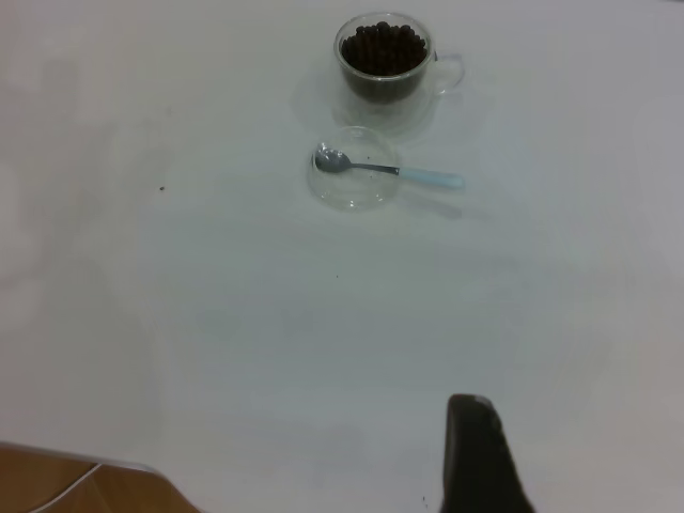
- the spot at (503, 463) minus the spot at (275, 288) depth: -432 mm
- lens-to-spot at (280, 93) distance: 638 mm
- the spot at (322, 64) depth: 656 mm
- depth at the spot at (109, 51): 673 mm
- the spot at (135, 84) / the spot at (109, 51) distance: 59 mm
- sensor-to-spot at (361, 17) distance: 592 mm
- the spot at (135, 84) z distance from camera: 648 mm
